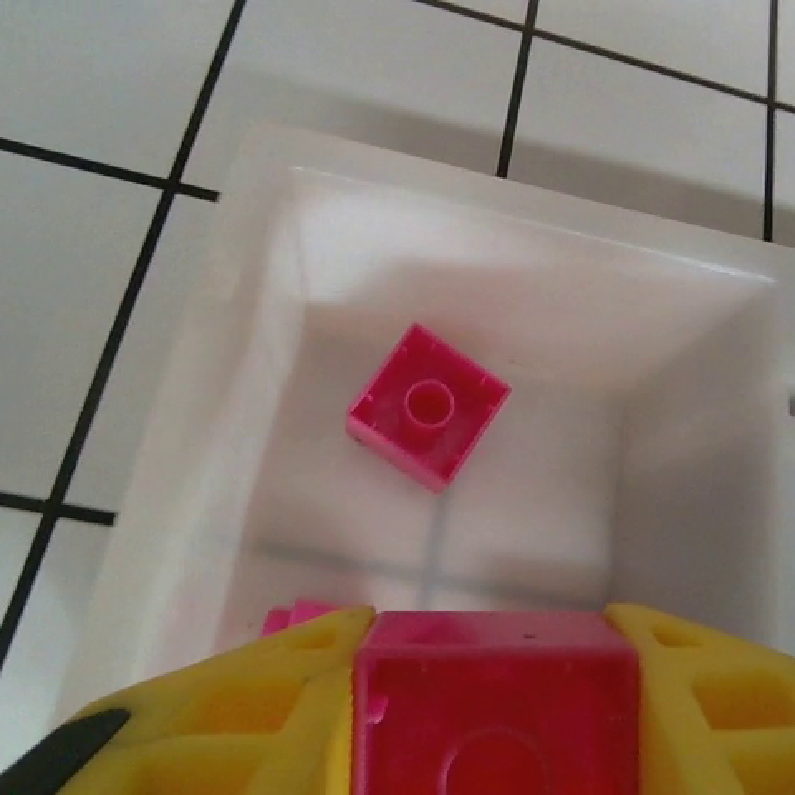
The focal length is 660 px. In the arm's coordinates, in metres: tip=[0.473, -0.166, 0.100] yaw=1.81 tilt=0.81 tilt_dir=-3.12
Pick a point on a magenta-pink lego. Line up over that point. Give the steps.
Magenta-pink lego: pixel (497, 671)
Where the gripper would land: (487, 639)
Offset right in the picture ≈ -0.004 m
Offset up in the picture ≈ -0.003 m
Picture right, in the arm's axes = (cos(yaw), sin(yaw)) = (cos(1.81), sin(1.81)) = (-0.237, 0.972)
Picture up, in the arm's axes = (-sin(yaw), cos(yaw)) = (-0.972, -0.237)
Move = offset right × picture right + offset up × picture up = -0.004 × (-0.237, 0.972) + (-0.003) × (-0.972, -0.237) = (0.004, -0.003) m
Goal = tip + move = (0.473, -0.166) + (0.004, -0.003) = (0.477, -0.169) m
Length of the move = √(0.004² + (-0.003)²) = 0.005 m
Lined up already (within 0.02 m)? 0.005 < 0.02, so yes
